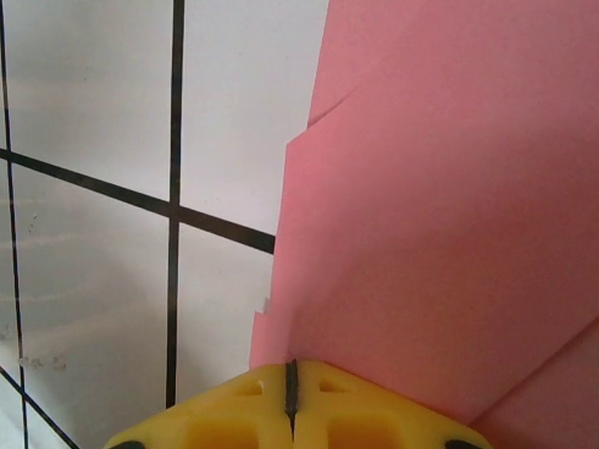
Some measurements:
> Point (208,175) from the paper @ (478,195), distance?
0.058m.
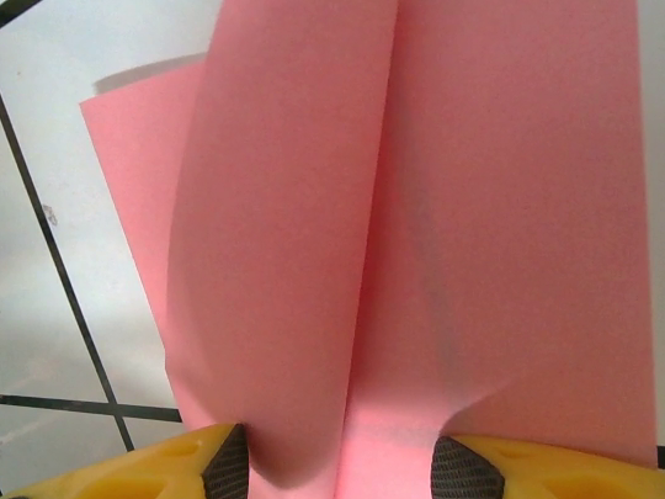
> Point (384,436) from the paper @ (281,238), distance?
0.039m.
